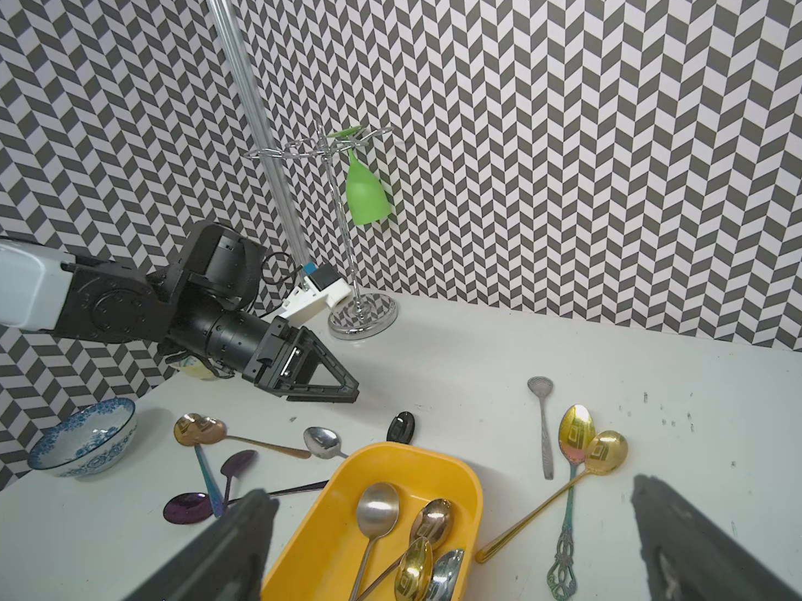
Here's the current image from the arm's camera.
The small silver spoon near (325, 441) is on the left or the right of the end effector? Return JSON.
Answer:
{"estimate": "left"}
What is the remaining forward travel for the fingers to reach the small silver spoon near (325, 441) in meters? Return JSON.
Answer:
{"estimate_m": 0.288}
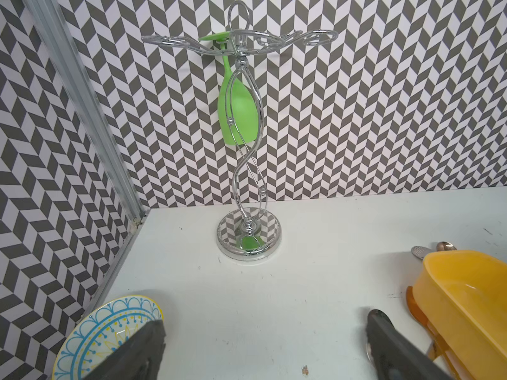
The patterned plate near (104, 336) is on the left or the right of the end effector? Return JSON.
Answer:
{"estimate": "left"}
What is the remaining forward travel for the fingers to reach the patterned plate near (104, 336) in meters? Return JSON.
Answer:
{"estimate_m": 0.127}
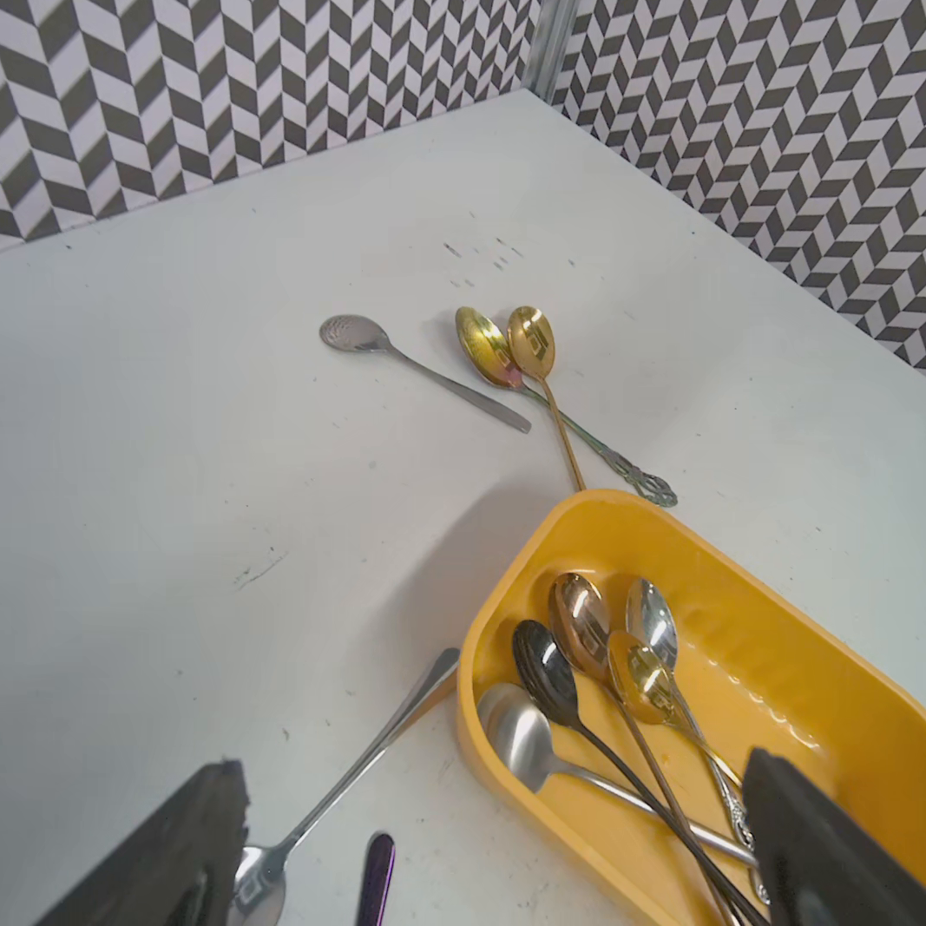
The silver spoon near (349, 777) is on the left or the right of the end effector? Return JSON.
Answer:
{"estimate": "left"}
What is the remaining forward travel for the fingers to reach the silver spoon near (349, 777) in meters? Return JSON.
Answer:
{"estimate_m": 0.118}
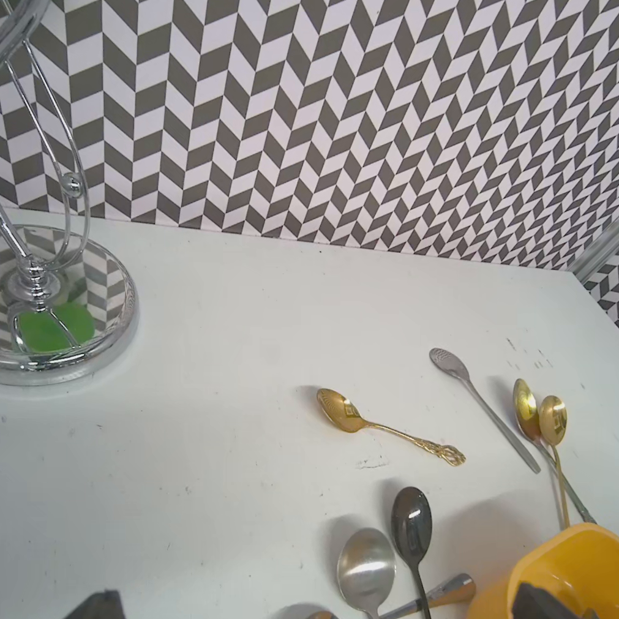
The chrome stand near (27, 303) is on the left or the right of the end effector? Return JSON.
Answer:
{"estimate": "left"}
What is the remaining forward travel for the fingers to reach the chrome stand near (27, 303) in meters? Return JSON.
Answer:
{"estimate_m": 0.253}
